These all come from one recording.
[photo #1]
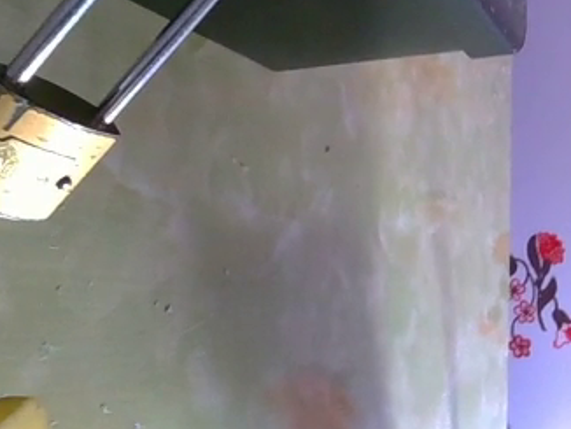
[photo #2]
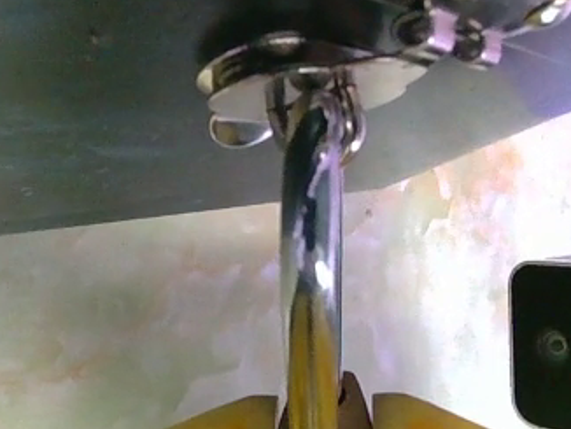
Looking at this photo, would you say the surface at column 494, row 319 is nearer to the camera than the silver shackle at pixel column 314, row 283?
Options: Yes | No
No
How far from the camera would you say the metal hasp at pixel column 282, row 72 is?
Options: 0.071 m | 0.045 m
0.071 m
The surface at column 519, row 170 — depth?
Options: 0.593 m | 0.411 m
0.411 m
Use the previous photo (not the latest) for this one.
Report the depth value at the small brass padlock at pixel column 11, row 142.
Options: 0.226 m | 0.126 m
0.126 m
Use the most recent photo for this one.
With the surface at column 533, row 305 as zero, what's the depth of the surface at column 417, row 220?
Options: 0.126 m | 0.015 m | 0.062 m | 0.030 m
0.126 m
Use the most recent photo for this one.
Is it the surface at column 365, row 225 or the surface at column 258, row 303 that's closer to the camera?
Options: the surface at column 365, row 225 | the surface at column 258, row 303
the surface at column 258, row 303
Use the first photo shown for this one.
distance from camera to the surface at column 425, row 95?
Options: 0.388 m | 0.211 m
0.388 m
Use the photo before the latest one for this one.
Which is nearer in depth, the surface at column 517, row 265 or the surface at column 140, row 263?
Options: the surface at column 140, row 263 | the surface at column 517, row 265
the surface at column 140, row 263
